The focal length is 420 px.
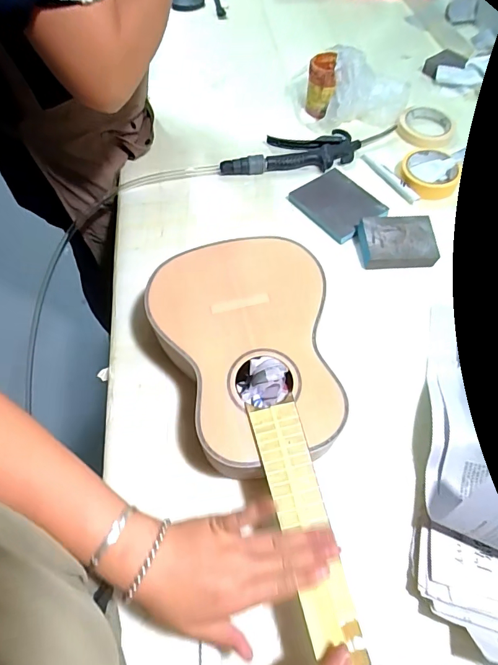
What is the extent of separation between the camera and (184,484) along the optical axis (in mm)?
449

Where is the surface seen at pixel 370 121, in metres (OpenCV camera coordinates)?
(0.214, -0.370, 0.740)

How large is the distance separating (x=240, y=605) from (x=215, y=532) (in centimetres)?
5.4

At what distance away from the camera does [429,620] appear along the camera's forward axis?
377mm

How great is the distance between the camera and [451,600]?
0.37 m

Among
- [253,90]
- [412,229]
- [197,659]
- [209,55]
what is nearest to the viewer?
[197,659]

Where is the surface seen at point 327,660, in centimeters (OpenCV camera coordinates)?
(5.6, 23.4, 30.1)

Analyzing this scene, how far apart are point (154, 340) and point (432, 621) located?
40.3 centimetres

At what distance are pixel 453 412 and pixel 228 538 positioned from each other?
27.2 cm

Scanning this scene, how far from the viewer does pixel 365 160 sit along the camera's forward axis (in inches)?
27.13

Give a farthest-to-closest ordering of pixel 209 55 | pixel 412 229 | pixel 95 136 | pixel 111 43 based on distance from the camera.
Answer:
pixel 209 55 → pixel 95 136 → pixel 412 229 → pixel 111 43

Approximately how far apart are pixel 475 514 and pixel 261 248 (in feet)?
1.12

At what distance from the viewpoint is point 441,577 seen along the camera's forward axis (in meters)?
0.38

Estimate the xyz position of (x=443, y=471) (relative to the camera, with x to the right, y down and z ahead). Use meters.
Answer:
(0.193, 0.139, 0.420)

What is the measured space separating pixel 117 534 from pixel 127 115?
59.9 cm

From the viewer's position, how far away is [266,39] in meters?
0.88

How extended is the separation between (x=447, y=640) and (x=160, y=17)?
2.288ft

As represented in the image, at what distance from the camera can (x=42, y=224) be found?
87.64 inches

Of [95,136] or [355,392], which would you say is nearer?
[355,392]

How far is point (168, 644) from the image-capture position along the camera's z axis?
366 millimetres

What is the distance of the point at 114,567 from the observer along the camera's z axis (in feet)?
0.99

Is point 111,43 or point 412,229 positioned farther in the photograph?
point 412,229
